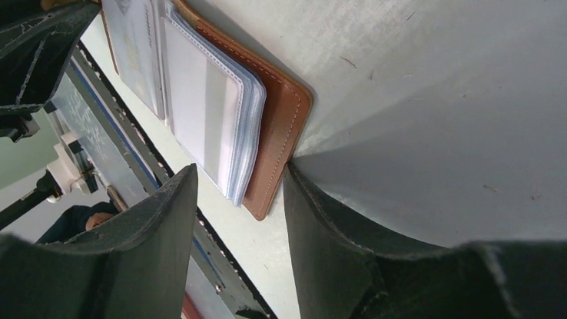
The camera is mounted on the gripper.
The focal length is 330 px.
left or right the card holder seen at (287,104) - right
